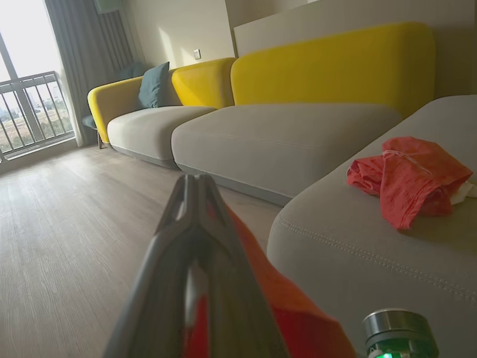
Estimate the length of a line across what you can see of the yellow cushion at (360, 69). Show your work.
Real span ≈ 108.7 cm
Edges: (232, 69), (434, 69)
Span in pixels = 434 − 232 = 202 px
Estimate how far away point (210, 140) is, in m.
1.45
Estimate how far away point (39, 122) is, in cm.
327.8
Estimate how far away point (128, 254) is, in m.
1.19
